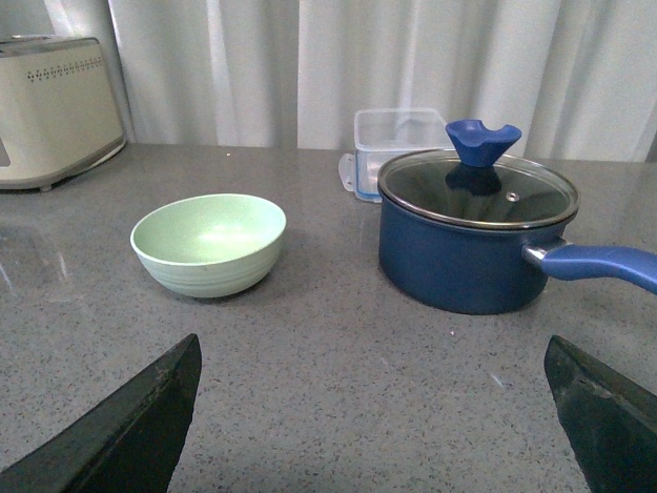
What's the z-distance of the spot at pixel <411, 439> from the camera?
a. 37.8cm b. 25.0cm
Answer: b
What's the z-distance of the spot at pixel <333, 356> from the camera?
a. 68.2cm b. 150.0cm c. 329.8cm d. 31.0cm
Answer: d
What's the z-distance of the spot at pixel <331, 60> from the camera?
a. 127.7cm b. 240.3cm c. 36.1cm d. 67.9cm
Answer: d
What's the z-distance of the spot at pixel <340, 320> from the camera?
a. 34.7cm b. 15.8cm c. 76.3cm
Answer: a
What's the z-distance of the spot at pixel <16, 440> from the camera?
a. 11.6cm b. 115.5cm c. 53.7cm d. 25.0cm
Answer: d
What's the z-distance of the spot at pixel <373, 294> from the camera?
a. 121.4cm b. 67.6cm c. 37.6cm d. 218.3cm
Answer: c
